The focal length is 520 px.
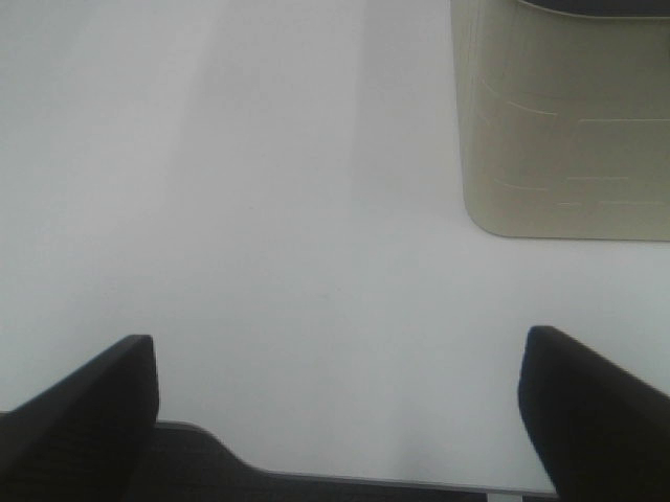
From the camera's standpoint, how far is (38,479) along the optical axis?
0.243 ft

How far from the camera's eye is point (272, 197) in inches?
16.63

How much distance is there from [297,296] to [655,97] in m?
0.244

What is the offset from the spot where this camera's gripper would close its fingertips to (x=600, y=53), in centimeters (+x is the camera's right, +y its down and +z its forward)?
(12.1, -11.3, 12.1)

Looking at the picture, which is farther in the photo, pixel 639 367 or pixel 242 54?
pixel 242 54

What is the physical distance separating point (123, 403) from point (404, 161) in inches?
14.16

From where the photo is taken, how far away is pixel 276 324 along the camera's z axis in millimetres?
363

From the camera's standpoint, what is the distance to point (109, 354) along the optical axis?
4.13 inches

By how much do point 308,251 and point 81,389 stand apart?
0.304 meters

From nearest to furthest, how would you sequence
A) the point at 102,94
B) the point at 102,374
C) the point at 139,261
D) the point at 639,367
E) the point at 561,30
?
the point at 102,374, the point at 561,30, the point at 639,367, the point at 139,261, the point at 102,94

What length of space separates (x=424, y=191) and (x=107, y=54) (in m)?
0.351

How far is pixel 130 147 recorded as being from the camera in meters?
0.459

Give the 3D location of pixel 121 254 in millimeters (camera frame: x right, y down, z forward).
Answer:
(-162, 17, 401)

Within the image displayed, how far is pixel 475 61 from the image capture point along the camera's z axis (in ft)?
0.982

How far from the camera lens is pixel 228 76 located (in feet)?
1.649

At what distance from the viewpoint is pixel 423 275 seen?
0.376 meters

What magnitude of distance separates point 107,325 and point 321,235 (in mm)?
165

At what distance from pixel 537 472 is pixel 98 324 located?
0.299 meters

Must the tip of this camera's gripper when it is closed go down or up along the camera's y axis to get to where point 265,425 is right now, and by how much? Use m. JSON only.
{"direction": "down", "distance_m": 0.088}

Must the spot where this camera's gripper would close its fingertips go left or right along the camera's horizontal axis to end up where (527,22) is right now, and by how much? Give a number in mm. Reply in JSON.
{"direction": "right", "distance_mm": 86}

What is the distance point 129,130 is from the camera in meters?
0.471

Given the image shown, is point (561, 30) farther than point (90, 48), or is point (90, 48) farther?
point (90, 48)

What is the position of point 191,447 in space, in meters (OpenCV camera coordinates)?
(-0.088, 0.130, 0.321)

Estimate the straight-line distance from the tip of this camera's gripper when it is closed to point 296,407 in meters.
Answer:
0.227

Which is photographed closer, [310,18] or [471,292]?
[471,292]

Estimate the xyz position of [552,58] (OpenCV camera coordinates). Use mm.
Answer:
(102, -82, 248)

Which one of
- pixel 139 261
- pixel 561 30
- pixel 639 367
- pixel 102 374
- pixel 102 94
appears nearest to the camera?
pixel 102 374
